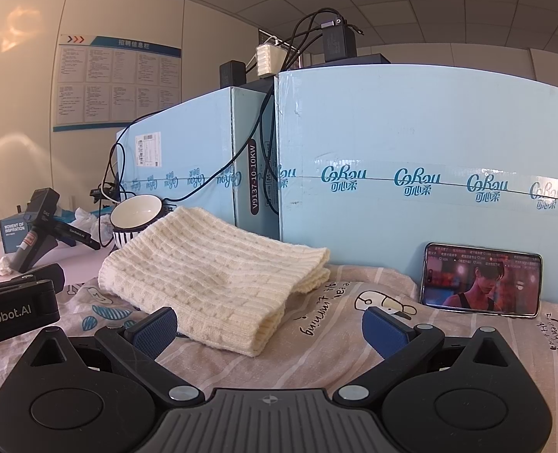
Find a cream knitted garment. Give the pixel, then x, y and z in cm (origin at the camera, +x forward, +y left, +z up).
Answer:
(215, 269), at (31.5, 7.0, -4.7)

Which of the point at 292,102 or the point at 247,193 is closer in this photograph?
the point at 292,102

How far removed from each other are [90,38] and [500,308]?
2.608m

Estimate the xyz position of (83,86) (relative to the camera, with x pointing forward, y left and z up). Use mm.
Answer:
(1579, 1409, 1056)

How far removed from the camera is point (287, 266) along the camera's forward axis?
29.6 centimetres

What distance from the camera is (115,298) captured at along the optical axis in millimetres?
291

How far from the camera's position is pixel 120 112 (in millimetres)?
1882

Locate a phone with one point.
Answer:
[480,278]

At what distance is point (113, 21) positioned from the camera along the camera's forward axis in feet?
5.316

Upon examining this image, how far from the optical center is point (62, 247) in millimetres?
567

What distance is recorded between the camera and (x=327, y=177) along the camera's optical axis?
34.2 centimetres

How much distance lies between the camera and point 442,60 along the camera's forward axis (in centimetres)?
295.3

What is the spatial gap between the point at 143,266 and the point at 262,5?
3.255m

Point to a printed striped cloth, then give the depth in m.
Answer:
(336,354), 0.208 m

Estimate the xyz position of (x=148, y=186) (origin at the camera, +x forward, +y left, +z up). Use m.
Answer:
(0.599, 0.291, 0.092)

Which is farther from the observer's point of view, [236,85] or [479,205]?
[236,85]

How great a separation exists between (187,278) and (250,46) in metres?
3.490

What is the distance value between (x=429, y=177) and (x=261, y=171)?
10.10 inches

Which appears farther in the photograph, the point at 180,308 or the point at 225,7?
the point at 225,7

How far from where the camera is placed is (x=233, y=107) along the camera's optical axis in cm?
39.7
